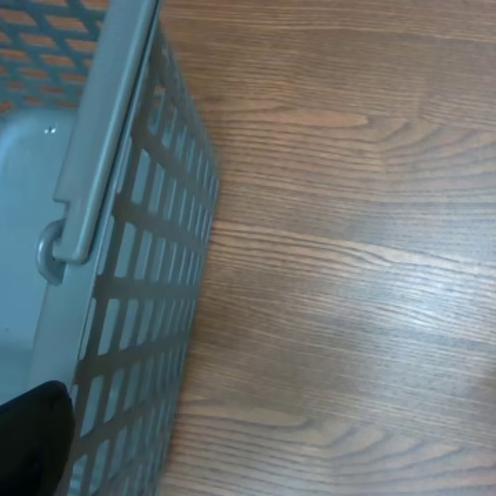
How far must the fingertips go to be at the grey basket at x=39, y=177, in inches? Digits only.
17.5

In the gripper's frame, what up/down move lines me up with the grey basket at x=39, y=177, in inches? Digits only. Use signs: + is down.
2.3

